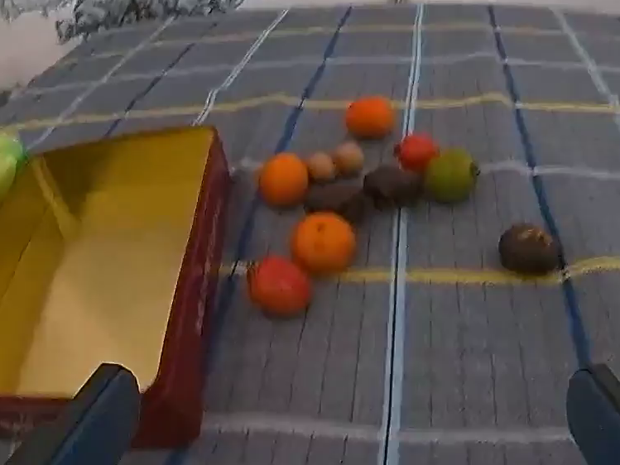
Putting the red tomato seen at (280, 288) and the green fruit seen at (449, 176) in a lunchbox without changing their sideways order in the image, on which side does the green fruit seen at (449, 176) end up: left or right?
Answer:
right
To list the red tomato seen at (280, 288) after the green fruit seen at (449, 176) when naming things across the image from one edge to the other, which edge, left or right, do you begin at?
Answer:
right
